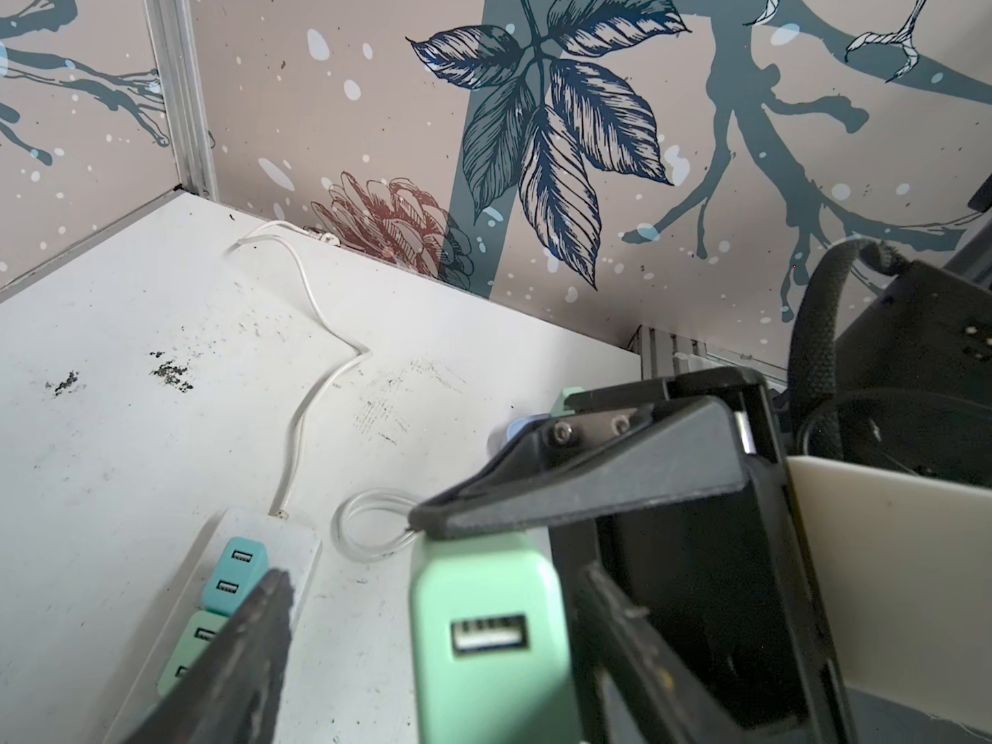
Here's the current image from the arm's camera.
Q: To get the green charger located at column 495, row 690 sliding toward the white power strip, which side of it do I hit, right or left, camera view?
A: right
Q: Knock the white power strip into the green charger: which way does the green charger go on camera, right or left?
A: right
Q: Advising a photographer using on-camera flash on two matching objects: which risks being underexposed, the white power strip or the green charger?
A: the white power strip
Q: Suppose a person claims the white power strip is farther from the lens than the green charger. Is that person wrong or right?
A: right
